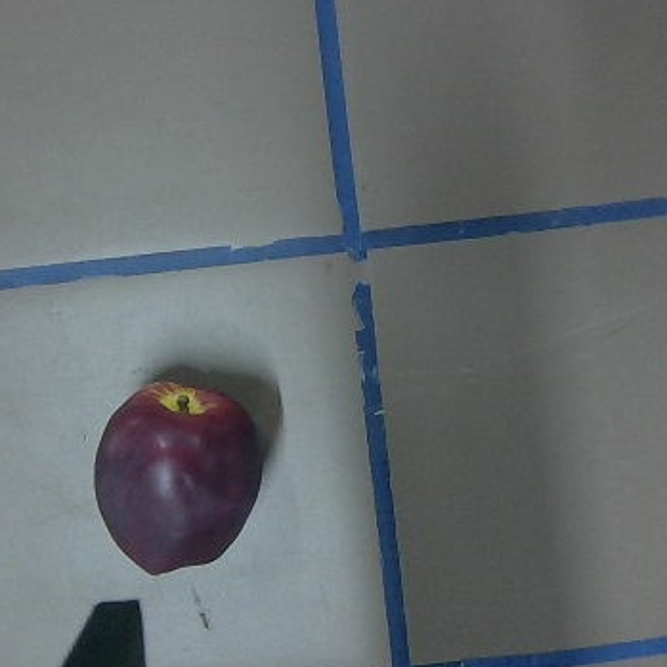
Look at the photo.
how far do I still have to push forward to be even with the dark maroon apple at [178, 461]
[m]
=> About 0.233 m along the axis.
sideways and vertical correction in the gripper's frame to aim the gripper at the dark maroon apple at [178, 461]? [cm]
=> Move 8.6 cm left and 4.3 cm down.
